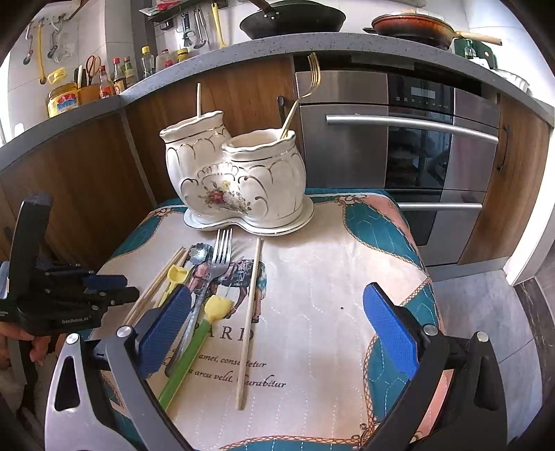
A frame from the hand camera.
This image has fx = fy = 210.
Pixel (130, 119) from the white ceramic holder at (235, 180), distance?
50.1 centimetres

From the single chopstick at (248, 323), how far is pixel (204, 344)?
4.5 centimetres

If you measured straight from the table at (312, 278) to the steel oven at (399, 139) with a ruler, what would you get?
40.8 centimetres

